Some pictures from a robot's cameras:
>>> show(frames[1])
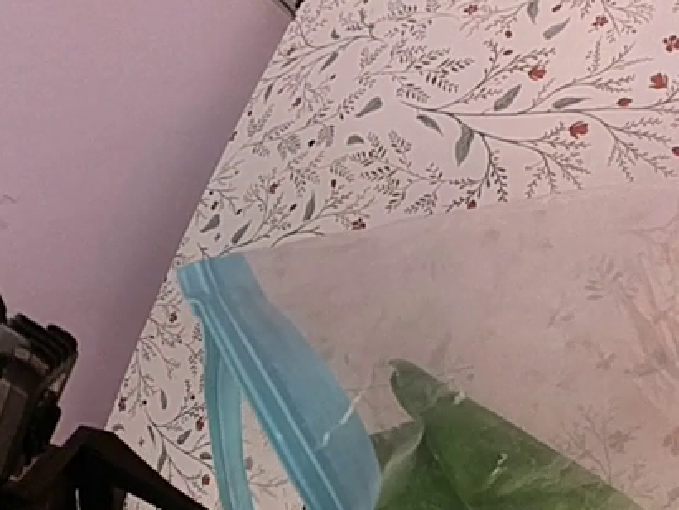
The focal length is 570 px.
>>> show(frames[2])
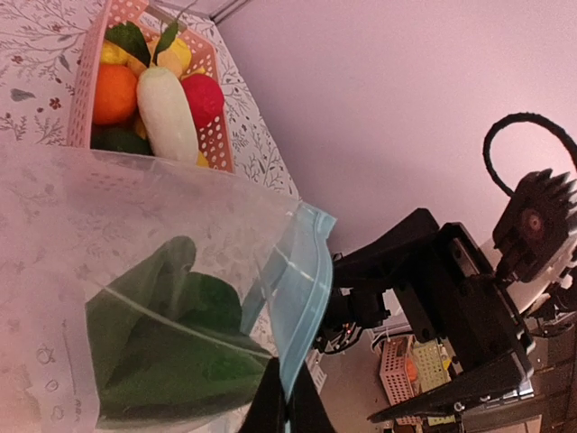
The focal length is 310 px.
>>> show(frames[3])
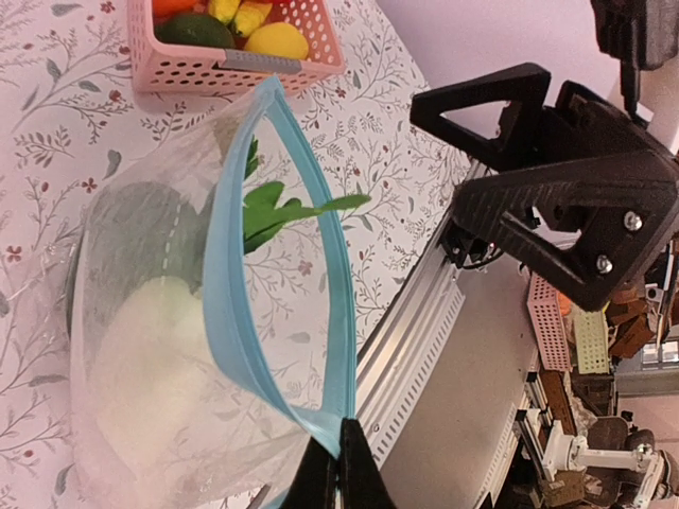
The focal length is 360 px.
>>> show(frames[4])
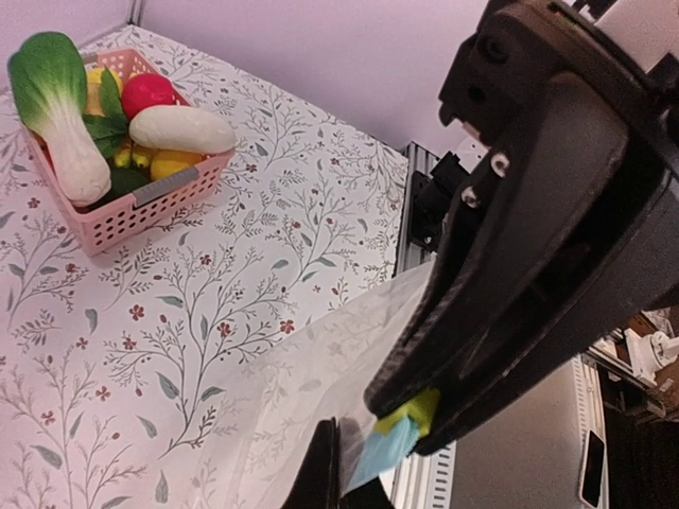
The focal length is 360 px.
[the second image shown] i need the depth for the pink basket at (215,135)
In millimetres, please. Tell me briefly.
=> I'd say 424 millimetres.
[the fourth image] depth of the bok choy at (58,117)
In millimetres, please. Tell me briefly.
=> The bok choy at (58,117) sits about 268 millimetres away.
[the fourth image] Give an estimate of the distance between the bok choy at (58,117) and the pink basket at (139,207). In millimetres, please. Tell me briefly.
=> Somewhere around 131 millimetres.
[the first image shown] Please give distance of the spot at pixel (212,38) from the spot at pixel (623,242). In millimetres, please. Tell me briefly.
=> roughly 588 millimetres
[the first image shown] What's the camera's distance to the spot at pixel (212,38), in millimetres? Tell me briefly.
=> Roughly 711 millimetres.
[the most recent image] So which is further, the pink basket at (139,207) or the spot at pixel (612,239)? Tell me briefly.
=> The pink basket at (139,207) is more distant.
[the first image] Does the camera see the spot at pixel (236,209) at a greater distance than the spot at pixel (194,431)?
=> yes
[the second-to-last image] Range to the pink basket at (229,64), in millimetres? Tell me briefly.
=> Around 261 millimetres.
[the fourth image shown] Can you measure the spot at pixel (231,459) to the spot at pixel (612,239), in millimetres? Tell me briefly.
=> I'd say 349 millimetres.
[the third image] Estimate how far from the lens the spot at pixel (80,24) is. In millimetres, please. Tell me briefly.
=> The spot at pixel (80,24) sits about 237 millimetres away.
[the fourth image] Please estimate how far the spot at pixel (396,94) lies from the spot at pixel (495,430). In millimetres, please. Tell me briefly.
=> approx 655 millimetres
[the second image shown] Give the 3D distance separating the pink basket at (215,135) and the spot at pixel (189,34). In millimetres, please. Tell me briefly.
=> The distance is about 186 millimetres.
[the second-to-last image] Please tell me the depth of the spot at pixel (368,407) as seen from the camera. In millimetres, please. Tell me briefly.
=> About 407 millimetres.
